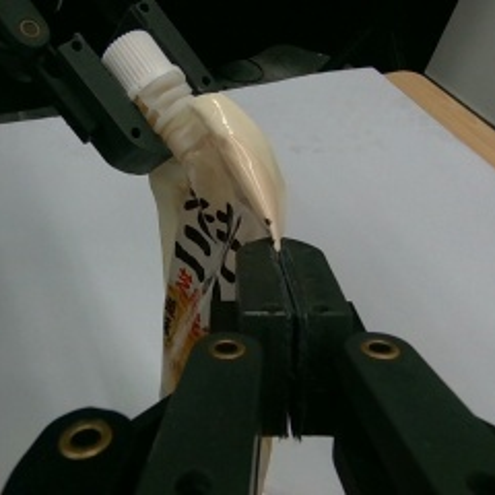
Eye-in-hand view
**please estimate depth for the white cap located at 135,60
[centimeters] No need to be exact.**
13

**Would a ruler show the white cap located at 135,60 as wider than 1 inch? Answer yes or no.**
no

